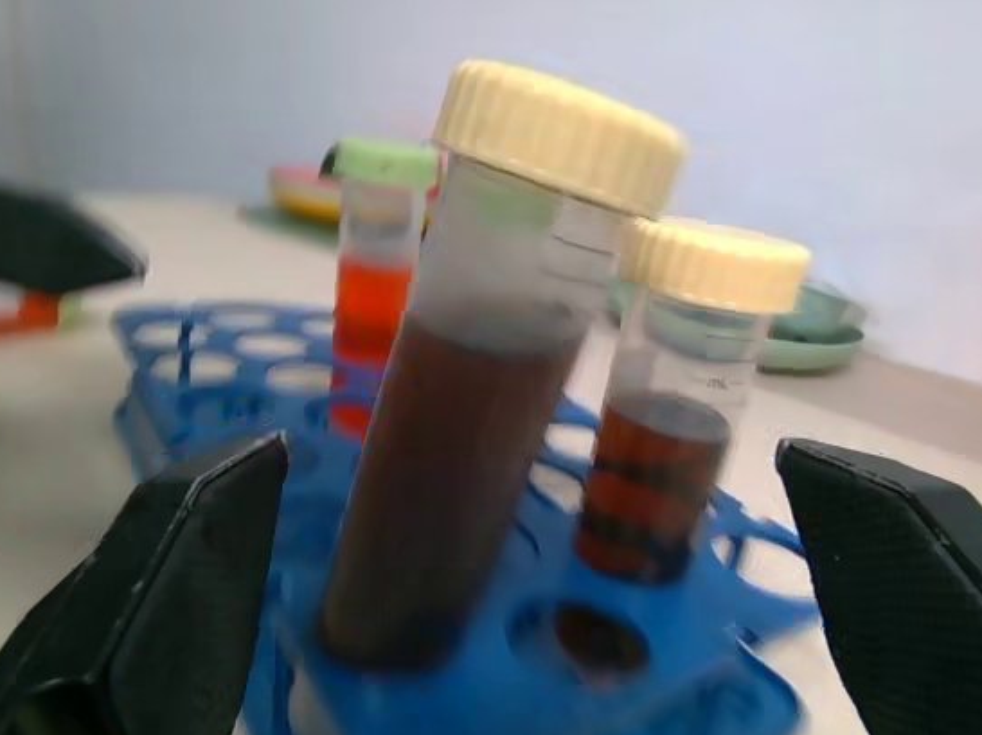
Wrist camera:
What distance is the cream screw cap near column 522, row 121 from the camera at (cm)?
approx. 8.8cm
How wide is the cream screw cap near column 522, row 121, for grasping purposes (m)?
approx. 0.012m
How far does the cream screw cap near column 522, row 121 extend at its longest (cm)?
approx. 3.3cm
